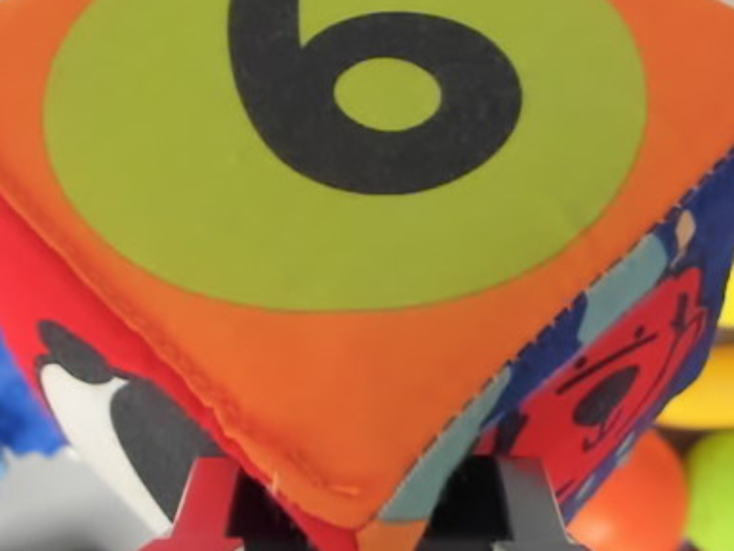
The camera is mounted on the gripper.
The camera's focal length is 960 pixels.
What is the depth value of the spot at pixel 668,521, in inches? Digits only. Answer: 16.2
Tell me the distance from the camera to the spot at pixel 612,550. [inches] Digits only. Answer: 16.0
Does the gap between the lens and the spot at pixel 677,416 exceed 35 in? Reply YES or NO. Answer: NO
If I'm looking through this camera, how far away is the spot at pixel 33,416, in inches? Digits only. Answer: 14.8
